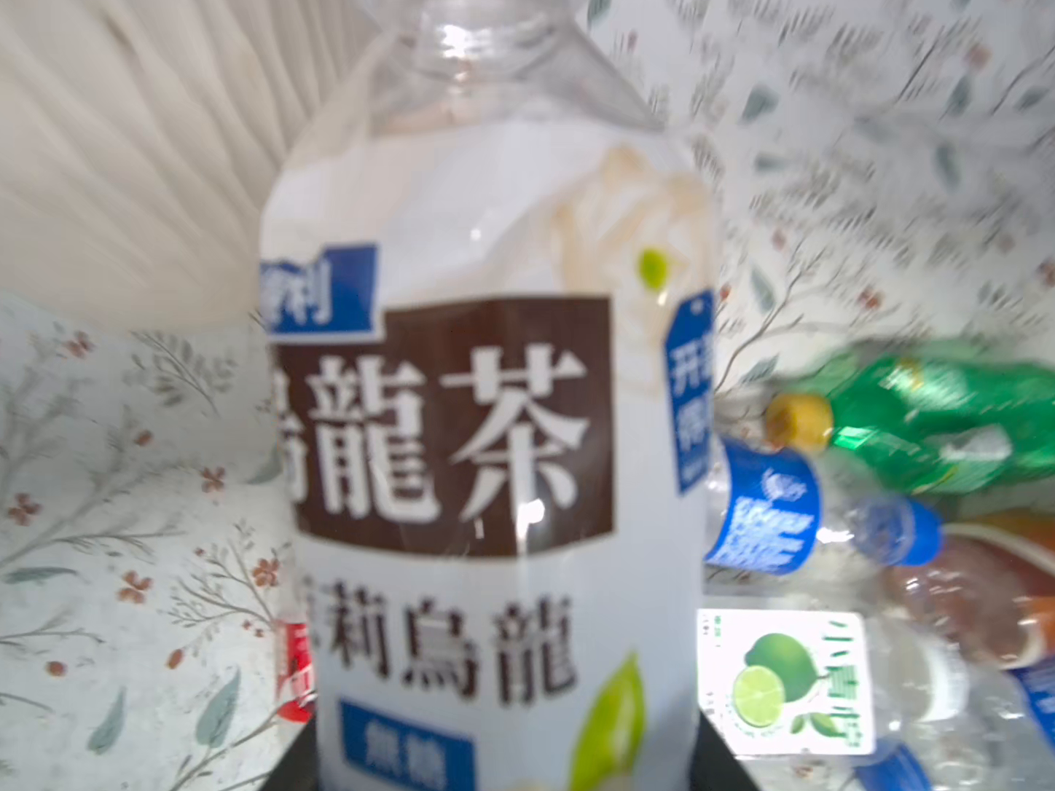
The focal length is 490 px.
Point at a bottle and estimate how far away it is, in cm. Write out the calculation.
Location: (953, 424)
Edges: (945, 352), (948, 492)
Size in the image = √((948 − 945)² + (492 − 352)²) = 140 px
Physical size ≈ 6.7 cm
Distance = focal length × physical size / size in the image = 490 × 6.7 / 140 = 23.4 cm
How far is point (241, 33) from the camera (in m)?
0.13
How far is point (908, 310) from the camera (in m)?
0.29
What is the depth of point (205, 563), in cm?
23.0
